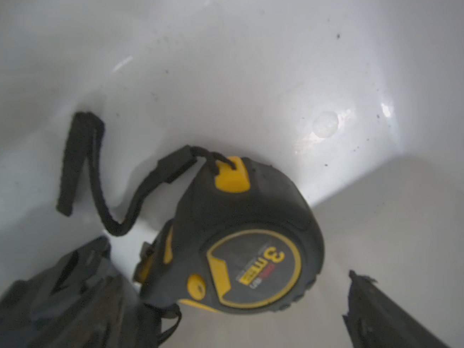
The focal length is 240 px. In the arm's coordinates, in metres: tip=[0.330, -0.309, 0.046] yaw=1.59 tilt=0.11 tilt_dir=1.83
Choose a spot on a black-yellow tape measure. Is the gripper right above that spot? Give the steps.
Black-yellow tape measure: pixel (246, 246)
Where the gripper would land: (226, 283)
Error right in the image ≈ 0.006 m
Error up in the image ≈ 0.022 m
Image right, in the arm's axes = (cos(yaw), sin(yaw)) = (cos(1.59), sin(1.59)) = (-0.019, 1.000)
Image up, in the arm's axes = (-sin(yaw), cos(yaw)) = (-1.000, -0.019)
Move = error right * image right + error up * image up = 0.006 * (-0.019, 1.000) + 0.022 * (-1.000, -0.019) = (-0.022, 0.006) m
Target = tip + move = (0.330, -0.309) + (-0.022, 0.006) = (0.308, -0.303) m
Length of the move = sqrt((-0.022)^2 + 0.006^2) = 0.023 m
Lined up (within 0.02 m)? 0.023 >= 0.02, so no
